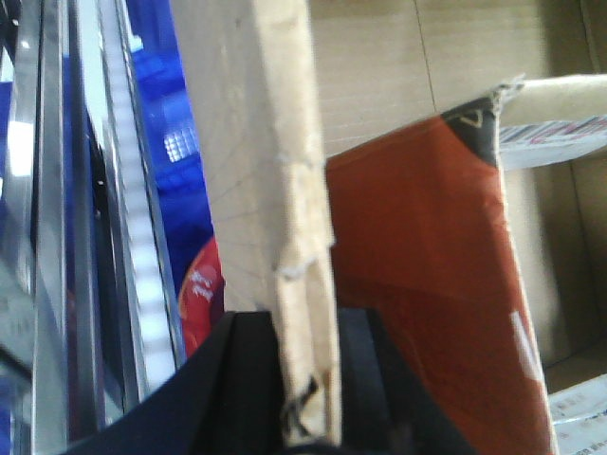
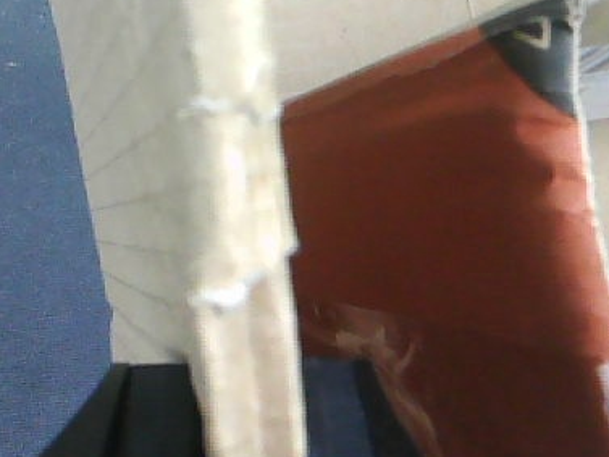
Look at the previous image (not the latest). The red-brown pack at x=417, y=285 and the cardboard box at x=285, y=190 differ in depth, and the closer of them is the cardboard box.
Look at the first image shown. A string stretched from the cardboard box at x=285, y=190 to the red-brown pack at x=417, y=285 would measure 4.1 inches.
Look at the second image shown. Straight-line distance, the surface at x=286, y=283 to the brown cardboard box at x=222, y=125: 0.7 inches.
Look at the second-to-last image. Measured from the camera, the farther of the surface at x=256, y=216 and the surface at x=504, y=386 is the surface at x=504, y=386.
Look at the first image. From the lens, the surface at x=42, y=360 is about 13.7 inches away.
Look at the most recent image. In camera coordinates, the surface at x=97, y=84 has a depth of 5.1 inches.
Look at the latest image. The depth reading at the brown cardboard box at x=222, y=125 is 2.9 inches.
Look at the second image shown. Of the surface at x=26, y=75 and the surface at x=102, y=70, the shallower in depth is the surface at x=102, y=70.
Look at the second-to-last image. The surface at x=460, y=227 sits 5.3 inches from the camera.
